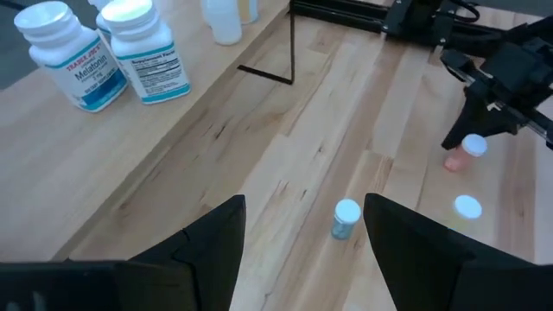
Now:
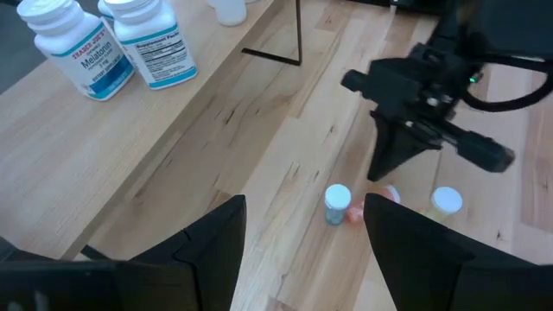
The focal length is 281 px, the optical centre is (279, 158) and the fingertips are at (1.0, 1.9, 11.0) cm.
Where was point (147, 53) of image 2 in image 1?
[142, 69]
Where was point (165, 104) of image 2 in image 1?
[158, 118]
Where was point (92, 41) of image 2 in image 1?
[88, 54]
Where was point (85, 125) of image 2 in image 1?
[75, 136]
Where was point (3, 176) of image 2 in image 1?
out of view
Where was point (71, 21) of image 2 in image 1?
[68, 34]
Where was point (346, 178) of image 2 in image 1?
[332, 198]
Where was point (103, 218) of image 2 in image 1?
[90, 227]
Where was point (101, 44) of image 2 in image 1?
[96, 57]
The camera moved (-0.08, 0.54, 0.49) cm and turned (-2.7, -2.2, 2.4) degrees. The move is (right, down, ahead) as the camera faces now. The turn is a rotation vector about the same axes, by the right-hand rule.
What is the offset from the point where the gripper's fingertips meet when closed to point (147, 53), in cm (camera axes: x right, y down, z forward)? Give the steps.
Match in image 1: (142, 69)
Lens distortion: small
Corrected for the turn = (142, 69) rotated by (2.7, 2.2, -2.4) degrees = (149, 62)
Disparity in y = 62 - 53 = 9 px, too small to triangulate
Estimated depth: about 23.4 cm
Right of the camera = (x - centre x) * depth / focal length = (147 - 279) * 23.4 / 281 = -11.0 cm
Down from the camera = (y - centre y) * depth / focal length = (53 - 158) * 23.4 / 281 = -8.7 cm
From the fingertips = (right, down, depth) - fingertips = (-11.0, -8.7, 23.4) - (1.0, 1.9, 11.0) = (-12.0, -10.6, 12.4) cm
If I closed now, would that point be between the fingertips? no
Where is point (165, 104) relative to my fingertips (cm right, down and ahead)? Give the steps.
Match in image 1: (158, 118)
Lens distortion: small
Corrected for the turn = (158, 118) rotated by (2.7, 2.2, -2.4) degrees = (168, 110)
Disparity in y = 110 - 104 = 6 px, too small to triangulate
Estimated depth: about 25.9 cm
Right of the camera = (x - centre x) * depth / focal length = (165 - 279) * 25.9 / 281 = -10.5 cm
Down from the camera = (y - centre y) * depth / focal length = (104 - 158) * 25.9 / 281 = -5.0 cm
From the fingertips = (right, down, depth) - fingertips = (-10.5, -5.0, 25.9) - (1.0, 1.9, 11.0) = (-11.5, -6.9, 14.9) cm
If I closed now, would that point be between the fingertips? no
